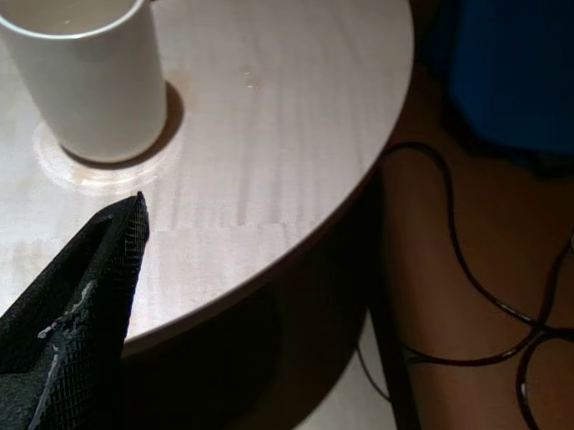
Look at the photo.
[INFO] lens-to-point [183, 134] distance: 352 mm.
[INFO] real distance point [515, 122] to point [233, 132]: 491 mm.
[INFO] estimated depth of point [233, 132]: 353 mm.
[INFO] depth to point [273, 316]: 949 mm.
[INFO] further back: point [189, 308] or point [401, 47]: Point [401, 47].
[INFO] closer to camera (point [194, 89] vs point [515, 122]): Point [194, 89].
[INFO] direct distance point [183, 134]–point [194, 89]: 40 mm.
